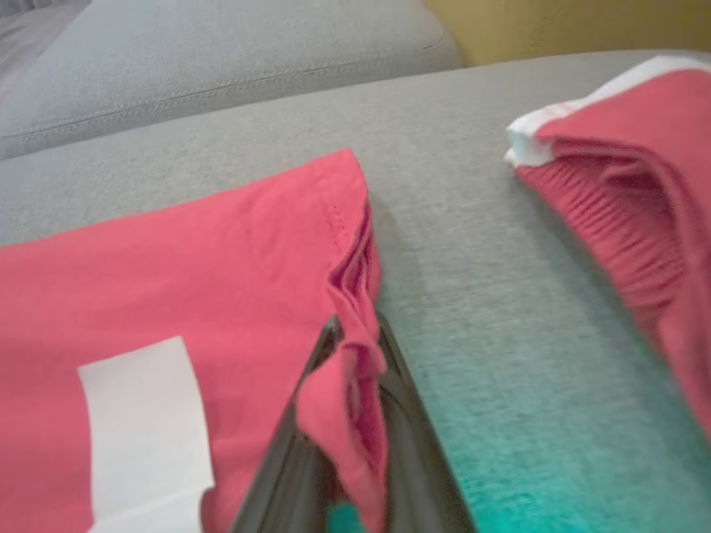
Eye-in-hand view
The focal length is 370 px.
The nearer to the camera, of the point at (314,155) and the red fabric @ (136,281), is the red fabric @ (136,281).
From the viewpoint of this photo, the point at (476,194) is 149 millimetres away.
The range from the camera to the point at (63,222) is 161 millimetres.
Of the point at (618,340) and the point at (318,170), the one in front from the camera's view is the point at (618,340).
